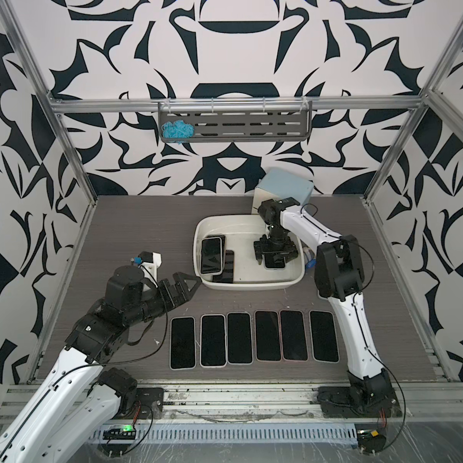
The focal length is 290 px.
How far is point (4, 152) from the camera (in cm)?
75.9
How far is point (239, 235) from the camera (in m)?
1.10
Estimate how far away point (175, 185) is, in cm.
122.7
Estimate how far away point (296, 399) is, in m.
0.77
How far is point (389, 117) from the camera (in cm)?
99.4
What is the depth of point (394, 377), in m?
0.69
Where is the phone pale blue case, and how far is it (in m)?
(183, 330), 0.868 m
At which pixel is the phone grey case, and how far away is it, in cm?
(239, 349), 82.4 cm
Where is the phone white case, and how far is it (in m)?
(213, 326), 0.877 m
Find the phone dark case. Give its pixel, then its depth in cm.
(268, 347), 83.5 cm
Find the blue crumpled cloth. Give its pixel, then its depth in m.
(178, 130), 0.923 m
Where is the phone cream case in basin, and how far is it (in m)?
(211, 248), 1.061 m
